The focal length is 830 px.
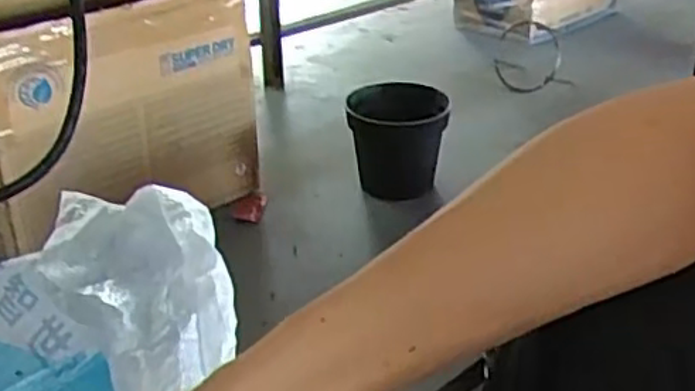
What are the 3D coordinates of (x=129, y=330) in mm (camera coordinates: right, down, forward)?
(-180, 111, 689)

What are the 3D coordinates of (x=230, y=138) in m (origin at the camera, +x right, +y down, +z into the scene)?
(-0.218, -0.106, 1.542)

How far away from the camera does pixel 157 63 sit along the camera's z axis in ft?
4.612

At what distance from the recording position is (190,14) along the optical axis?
142.2 cm

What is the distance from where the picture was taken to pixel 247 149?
5.260ft

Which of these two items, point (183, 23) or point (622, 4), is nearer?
point (183, 23)

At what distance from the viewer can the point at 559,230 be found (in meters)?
0.327

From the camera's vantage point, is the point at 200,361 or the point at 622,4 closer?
the point at 200,361

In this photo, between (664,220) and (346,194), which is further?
(346,194)

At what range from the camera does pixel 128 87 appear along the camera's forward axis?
1388mm

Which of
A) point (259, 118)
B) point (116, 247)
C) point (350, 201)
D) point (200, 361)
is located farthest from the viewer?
point (259, 118)

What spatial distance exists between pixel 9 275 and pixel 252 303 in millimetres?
499

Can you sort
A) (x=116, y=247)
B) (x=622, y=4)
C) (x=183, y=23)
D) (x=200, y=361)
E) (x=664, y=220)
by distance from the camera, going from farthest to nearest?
(x=622, y=4) → (x=183, y=23) → (x=116, y=247) → (x=200, y=361) → (x=664, y=220)

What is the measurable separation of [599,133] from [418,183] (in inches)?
49.60

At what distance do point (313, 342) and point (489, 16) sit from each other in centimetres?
239.8

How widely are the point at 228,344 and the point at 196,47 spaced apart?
85.0cm

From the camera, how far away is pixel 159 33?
138.6 centimetres

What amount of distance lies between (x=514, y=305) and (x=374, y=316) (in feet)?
0.186

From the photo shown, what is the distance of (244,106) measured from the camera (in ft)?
5.100

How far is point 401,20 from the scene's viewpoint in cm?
264.6

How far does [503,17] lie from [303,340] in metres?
2.406

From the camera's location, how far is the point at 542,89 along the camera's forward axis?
6.725 feet

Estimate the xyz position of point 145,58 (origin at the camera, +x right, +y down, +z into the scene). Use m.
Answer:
(-0.339, -0.229, 1.390)
